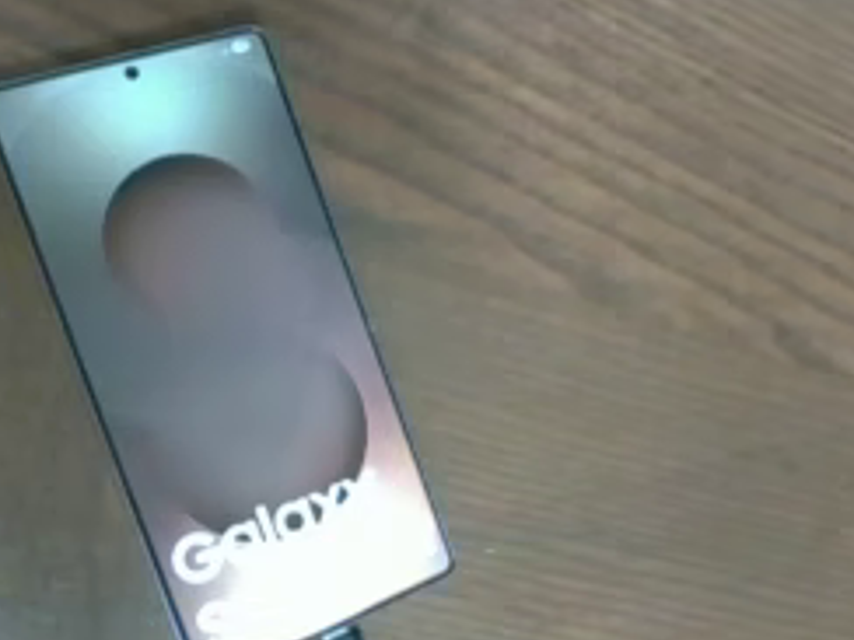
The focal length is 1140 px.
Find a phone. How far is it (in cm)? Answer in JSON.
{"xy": [148, 138], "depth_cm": 29.7}
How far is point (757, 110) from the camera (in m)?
0.406
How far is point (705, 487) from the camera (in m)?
0.378
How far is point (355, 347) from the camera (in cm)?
31.6
